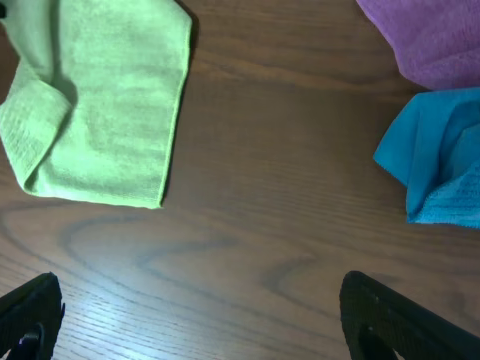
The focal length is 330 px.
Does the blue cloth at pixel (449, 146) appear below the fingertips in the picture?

No.

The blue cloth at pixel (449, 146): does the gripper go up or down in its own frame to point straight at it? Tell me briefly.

It's down.

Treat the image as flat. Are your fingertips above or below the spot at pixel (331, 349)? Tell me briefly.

In the image, the fingertips are above the spot at pixel (331, 349).

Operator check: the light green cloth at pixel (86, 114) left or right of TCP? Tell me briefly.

Confirmed: left.

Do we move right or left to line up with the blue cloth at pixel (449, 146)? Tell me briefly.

For the blue cloth at pixel (449, 146), it's right.

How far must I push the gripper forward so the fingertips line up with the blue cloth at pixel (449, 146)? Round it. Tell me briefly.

Estimated 20 centimetres.

